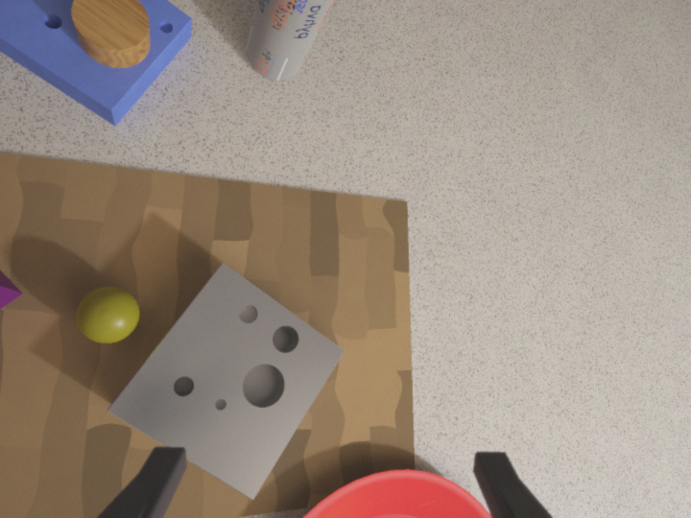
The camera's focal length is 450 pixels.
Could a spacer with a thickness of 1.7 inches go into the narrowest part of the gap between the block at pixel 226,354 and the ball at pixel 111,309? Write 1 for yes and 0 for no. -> 0
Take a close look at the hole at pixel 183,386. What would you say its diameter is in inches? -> Approximately 0.5 inches
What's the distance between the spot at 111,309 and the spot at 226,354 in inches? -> Approximately 3.3 inches
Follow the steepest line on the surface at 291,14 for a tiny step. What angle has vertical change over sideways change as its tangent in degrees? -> Approximately 90 deg
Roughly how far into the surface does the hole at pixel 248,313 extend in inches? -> Approximately 0.2 inches
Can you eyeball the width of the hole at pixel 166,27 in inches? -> Approximately 0.4 inches
